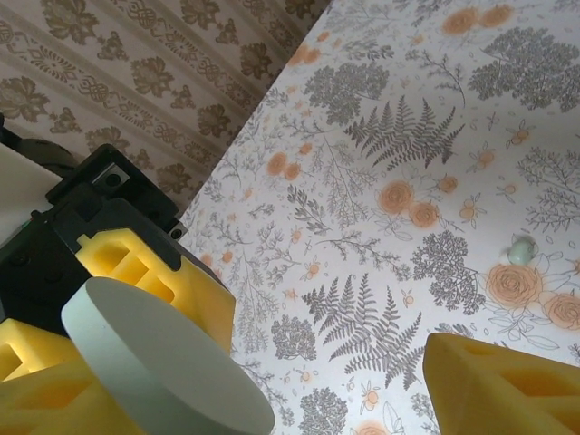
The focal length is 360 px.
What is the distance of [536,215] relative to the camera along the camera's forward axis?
1.011ft

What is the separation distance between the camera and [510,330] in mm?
290

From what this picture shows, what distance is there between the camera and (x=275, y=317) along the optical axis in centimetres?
44.8

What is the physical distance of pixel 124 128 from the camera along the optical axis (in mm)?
619

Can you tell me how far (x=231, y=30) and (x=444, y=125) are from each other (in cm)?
43.6

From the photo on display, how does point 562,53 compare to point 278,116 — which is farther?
point 278,116

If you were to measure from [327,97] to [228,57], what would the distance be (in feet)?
0.783

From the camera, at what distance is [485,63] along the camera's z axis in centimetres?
39.2

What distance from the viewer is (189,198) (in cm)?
75.3

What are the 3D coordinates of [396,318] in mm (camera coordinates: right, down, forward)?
(104, 101, 352)

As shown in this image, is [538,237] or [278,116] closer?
[538,237]

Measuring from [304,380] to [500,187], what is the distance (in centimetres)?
28.6

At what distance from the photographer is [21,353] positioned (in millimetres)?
113

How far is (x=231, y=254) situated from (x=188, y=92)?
31.9 cm

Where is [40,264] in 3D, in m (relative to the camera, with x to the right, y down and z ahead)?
(-0.099, 0.018, 0.138)

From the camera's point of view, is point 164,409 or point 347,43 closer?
point 164,409

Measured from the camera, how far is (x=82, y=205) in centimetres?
13.2
